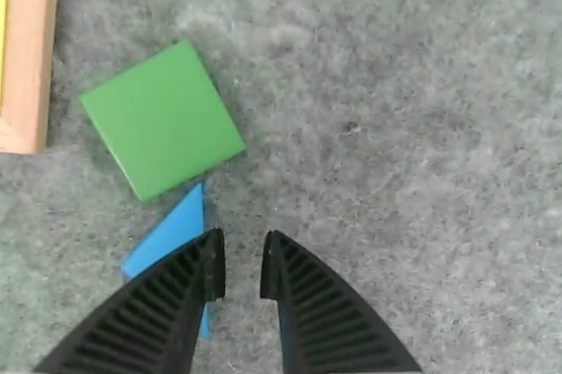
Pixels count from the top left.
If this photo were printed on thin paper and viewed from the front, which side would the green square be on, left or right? Left.
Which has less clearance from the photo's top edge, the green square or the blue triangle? The green square.
